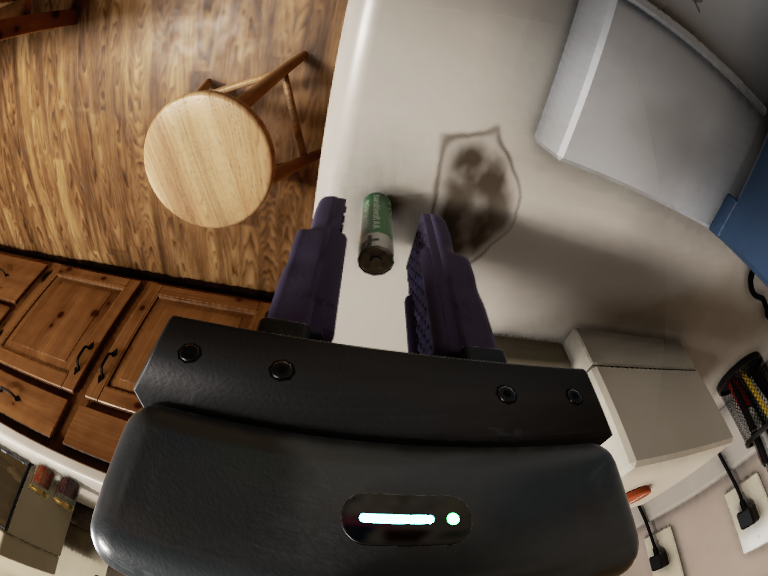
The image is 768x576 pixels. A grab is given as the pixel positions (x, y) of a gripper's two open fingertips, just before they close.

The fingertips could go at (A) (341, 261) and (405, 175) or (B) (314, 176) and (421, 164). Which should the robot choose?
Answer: A

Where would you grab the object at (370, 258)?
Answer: [[335, 223], [416, 224]]

